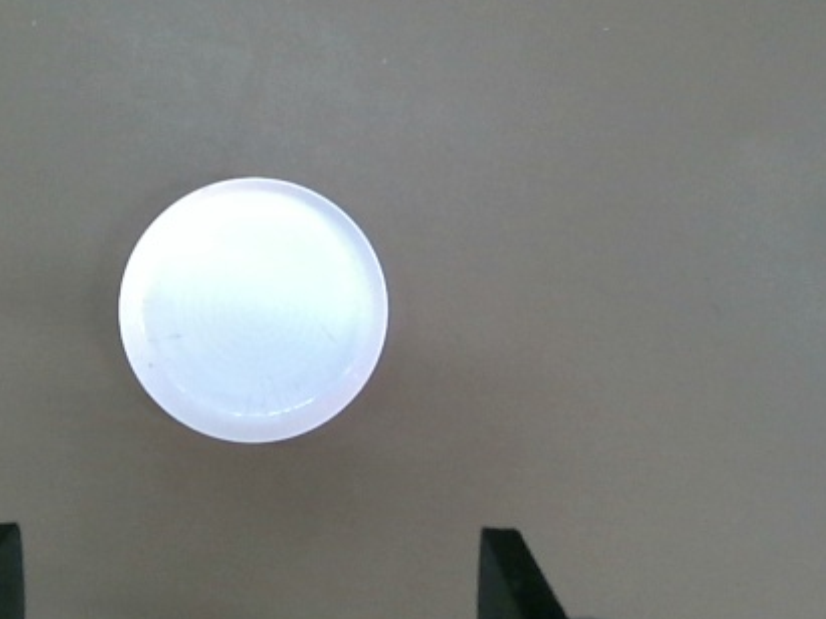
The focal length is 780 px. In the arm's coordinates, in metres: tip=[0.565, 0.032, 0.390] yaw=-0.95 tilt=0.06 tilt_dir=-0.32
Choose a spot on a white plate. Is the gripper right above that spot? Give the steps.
White plate: at (254, 286)
Going straight down, the gripper lands at: (261, 307)
Offset right in the image ≈ -0.005 m
Offset up in the image ≈ 0.015 m
Image right, in the arm's axes = (cos(yaw), sin(yaw)) = (cos(-0.95), sin(-0.95)) = (0.582, -0.813)
Image up, in the arm's axes = (-sin(yaw), cos(yaw)) = (0.813, 0.582)
Move = offset right × image right + offset up × image up = -0.005 × (0.582, -0.813) + 0.015 × (0.813, 0.582) = (0.009, 0.013) m
New position = tip + move = (0.565, 0.032) + (0.009, 0.013) = (0.574, 0.045) m
Distance to move = √(0.009² + 0.013²) = 0.016 m
Lined up (within 0.02 m)? 0.016 < 0.02, so yes
